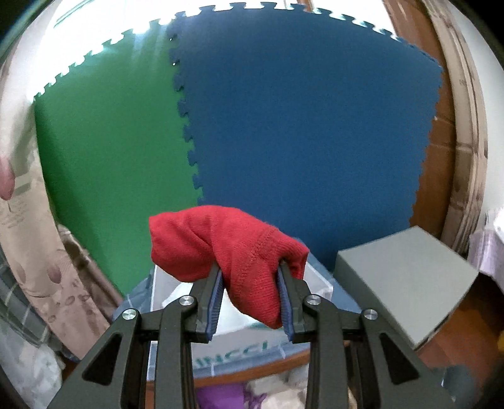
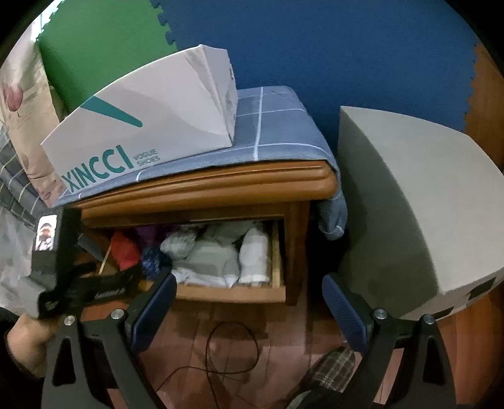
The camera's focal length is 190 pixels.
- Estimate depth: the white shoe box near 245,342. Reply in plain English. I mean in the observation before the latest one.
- Looking through the camera, the white shoe box near 245,342 is about 10.1 inches away.
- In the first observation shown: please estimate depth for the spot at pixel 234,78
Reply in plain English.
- The spot at pixel 234,78 appears at a camera distance of 16.4 inches.
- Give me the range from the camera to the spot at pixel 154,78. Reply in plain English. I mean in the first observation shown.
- The camera sees the spot at pixel 154,78 at a depth of 15.1 inches.
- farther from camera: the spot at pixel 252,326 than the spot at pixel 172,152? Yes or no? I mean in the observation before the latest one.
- No
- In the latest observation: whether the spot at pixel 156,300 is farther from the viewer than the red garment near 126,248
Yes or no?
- No
